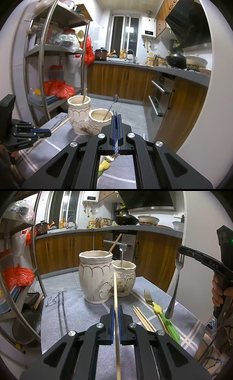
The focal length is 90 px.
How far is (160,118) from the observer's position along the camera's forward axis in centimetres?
70.5

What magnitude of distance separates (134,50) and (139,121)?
1712 mm

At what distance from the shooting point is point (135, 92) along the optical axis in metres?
1.700

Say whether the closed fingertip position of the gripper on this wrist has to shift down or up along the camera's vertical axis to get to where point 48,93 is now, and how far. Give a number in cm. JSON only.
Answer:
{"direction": "up", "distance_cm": 5.4}

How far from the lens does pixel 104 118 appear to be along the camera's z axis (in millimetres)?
307

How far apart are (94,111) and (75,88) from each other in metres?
0.771

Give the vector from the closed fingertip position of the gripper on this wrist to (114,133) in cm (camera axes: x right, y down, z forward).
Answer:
(-0.3, 0.2, -4.2)

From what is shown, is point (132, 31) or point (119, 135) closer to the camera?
point (119, 135)

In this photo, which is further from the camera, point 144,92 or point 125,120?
point 144,92

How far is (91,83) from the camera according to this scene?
70.86 inches

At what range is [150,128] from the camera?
93.8cm

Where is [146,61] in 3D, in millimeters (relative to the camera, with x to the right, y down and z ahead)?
(697, -821, 1927)

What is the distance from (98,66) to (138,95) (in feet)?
3.115

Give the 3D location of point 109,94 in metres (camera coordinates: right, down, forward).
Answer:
(-0.144, -0.038, 1.807)

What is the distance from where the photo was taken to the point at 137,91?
5.540 ft

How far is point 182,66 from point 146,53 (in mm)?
1250

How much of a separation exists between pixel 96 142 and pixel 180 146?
46.3cm

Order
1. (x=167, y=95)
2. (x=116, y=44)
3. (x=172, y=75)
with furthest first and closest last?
(x=116, y=44)
(x=167, y=95)
(x=172, y=75)

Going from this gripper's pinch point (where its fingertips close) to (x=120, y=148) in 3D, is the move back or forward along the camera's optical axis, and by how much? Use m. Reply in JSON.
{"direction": "back", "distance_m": 0.062}

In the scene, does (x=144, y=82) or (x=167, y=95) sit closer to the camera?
(x=167, y=95)

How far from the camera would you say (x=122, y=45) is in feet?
6.711

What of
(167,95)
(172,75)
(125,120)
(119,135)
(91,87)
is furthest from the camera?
(91,87)

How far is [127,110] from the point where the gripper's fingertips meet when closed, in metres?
1.469

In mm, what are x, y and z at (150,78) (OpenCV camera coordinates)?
(541, -281, 1330)

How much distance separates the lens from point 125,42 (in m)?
2.014

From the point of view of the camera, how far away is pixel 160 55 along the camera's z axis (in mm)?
1634

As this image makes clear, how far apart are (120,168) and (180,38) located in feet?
5.333
